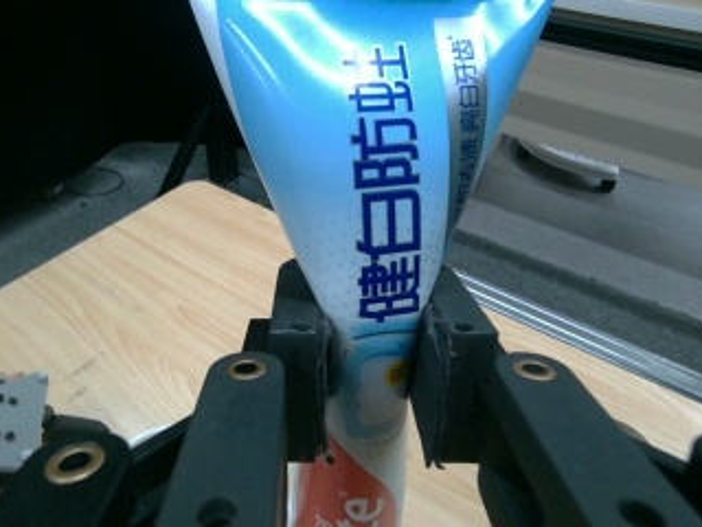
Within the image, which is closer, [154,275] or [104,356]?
[104,356]

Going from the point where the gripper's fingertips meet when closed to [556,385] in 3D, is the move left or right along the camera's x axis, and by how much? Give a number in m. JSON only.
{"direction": "right", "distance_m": 0.028}

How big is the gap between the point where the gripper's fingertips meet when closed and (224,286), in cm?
39.2

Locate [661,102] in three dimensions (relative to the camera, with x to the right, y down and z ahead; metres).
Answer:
(0.770, -0.402, 1.231)

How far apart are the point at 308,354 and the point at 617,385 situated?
442 mm

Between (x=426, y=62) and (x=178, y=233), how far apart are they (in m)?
0.516

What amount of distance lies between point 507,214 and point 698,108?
626 millimetres

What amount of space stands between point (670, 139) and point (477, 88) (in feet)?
4.814

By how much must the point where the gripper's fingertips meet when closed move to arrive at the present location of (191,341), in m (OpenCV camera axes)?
(-0.147, 0.065, 0.314)

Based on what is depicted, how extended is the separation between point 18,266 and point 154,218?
3.421 ft

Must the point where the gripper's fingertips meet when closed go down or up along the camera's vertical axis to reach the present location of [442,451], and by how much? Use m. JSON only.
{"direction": "down", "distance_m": 0.025}

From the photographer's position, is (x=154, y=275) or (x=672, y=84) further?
(x=672, y=84)

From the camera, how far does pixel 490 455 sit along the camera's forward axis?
0.075 meters

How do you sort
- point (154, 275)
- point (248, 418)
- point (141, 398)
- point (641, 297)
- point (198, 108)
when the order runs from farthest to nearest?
point (198, 108), point (641, 297), point (154, 275), point (141, 398), point (248, 418)

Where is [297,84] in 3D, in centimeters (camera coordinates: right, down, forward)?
(-0.8, -2.5, 6.7)

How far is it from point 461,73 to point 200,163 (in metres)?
1.822

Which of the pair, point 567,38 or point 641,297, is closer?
point 567,38

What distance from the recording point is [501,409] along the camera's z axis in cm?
6.9

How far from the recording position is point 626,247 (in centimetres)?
162.2

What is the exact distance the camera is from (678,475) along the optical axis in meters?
0.063

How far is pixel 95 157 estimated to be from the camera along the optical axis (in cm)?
153.3

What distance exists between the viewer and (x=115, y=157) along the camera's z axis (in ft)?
5.836

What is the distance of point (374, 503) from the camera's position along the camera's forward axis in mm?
102

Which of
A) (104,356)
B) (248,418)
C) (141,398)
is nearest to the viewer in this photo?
(248,418)

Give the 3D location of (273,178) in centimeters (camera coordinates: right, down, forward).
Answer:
(-1.2, -1.3, 7.4)

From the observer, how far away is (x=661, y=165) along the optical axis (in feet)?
4.302

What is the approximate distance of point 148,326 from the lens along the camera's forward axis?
0.436 meters
